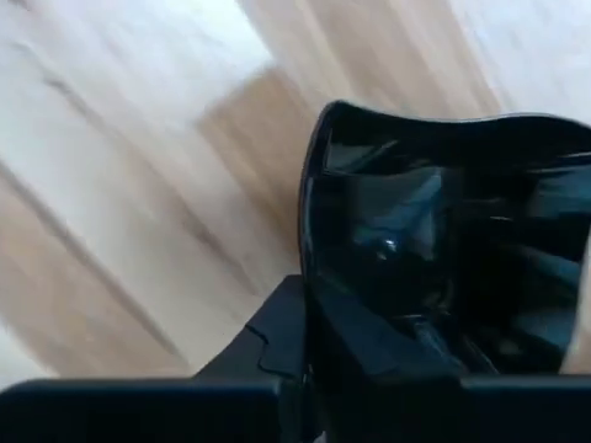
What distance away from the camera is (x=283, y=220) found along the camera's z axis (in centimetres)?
14.9

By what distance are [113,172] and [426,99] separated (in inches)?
4.45

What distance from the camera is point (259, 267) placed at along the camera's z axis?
0.153 metres

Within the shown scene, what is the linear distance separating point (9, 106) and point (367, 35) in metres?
0.124

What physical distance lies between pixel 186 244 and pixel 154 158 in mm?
33

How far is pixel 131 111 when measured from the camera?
0.134 meters

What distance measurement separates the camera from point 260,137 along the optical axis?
0.140 meters

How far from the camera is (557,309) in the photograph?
124mm

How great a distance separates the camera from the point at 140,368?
6.23 inches

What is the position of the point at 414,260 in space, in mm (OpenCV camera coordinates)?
(38, 13, 132)

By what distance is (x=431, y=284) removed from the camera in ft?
0.443

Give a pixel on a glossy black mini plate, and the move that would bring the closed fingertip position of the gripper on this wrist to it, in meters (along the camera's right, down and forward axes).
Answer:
(458, 234), offset (0.049, -0.014, 0.023)

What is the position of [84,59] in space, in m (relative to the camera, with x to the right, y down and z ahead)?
(-0.070, -0.054, 0.128)

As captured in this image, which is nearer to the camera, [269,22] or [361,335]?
[361,335]

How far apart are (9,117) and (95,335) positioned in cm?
8.6

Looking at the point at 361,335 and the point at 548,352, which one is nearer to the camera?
the point at 361,335

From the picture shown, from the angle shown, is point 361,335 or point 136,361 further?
point 136,361

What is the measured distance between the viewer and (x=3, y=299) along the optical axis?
0.476ft
